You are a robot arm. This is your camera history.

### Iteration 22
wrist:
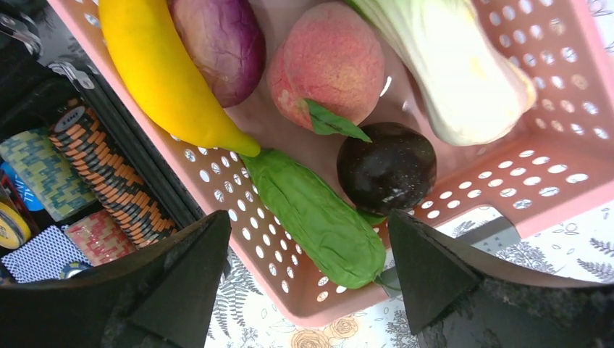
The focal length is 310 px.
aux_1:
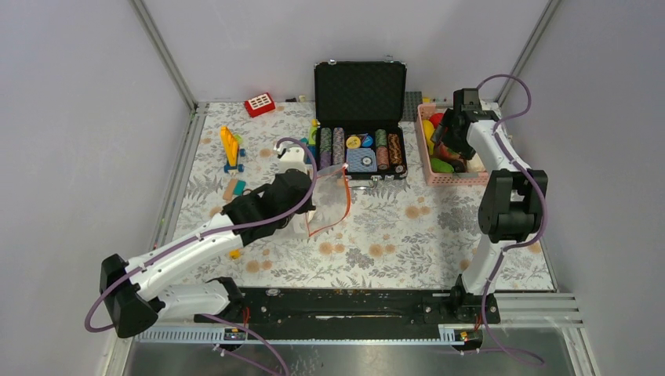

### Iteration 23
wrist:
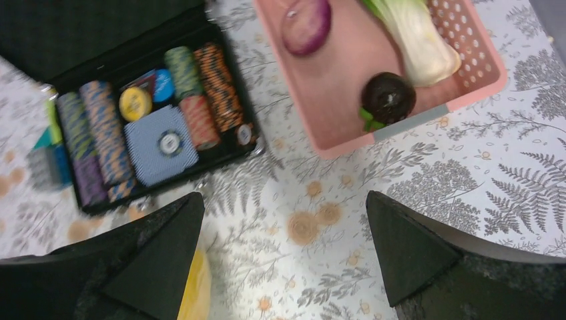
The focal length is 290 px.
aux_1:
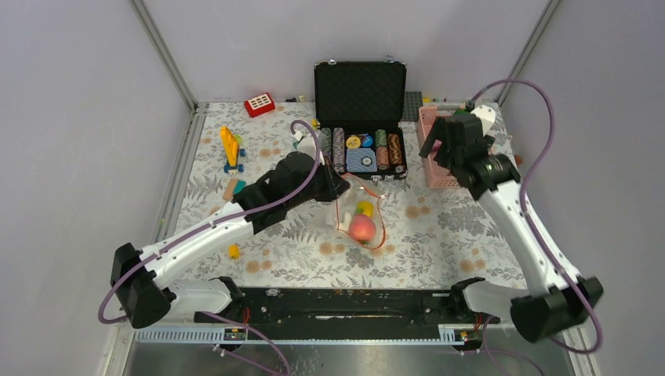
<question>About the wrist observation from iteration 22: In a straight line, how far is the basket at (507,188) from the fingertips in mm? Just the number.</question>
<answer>131</answer>
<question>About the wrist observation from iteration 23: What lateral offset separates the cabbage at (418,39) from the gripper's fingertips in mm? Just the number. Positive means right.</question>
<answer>+152</answer>
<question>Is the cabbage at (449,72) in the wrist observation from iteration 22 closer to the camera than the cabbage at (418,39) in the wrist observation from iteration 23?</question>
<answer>Yes</answer>
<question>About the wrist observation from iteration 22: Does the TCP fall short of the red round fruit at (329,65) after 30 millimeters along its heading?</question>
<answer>Yes</answer>
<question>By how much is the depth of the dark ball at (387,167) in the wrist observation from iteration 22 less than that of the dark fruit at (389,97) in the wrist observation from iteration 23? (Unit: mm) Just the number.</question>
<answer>141</answer>
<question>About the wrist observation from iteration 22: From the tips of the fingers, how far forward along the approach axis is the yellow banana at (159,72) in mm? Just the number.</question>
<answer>61</answer>
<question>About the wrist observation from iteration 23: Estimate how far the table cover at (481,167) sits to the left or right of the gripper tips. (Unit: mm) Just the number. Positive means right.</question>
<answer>+246</answer>
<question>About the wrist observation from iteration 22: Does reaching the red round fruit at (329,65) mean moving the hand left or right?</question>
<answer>right</answer>
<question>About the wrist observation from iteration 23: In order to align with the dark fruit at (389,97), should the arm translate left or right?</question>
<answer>right</answer>
